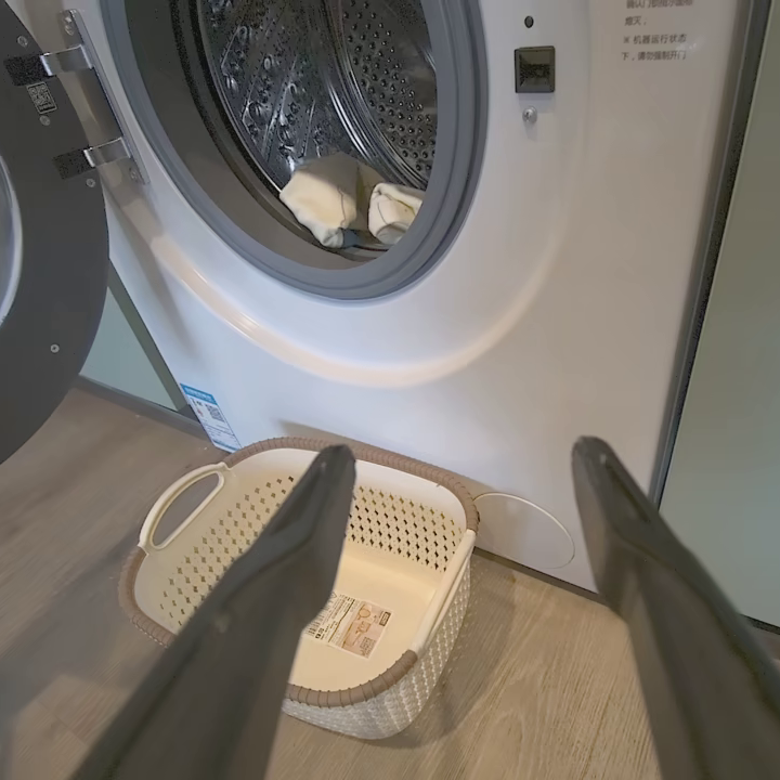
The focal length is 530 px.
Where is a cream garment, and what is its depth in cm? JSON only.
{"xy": [324, 193], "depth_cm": 51.1}
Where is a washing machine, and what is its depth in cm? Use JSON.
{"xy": [46, 139], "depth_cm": 43.9}
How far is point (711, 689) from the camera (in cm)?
6.5
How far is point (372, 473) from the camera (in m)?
0.576
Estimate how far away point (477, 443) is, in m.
0.488
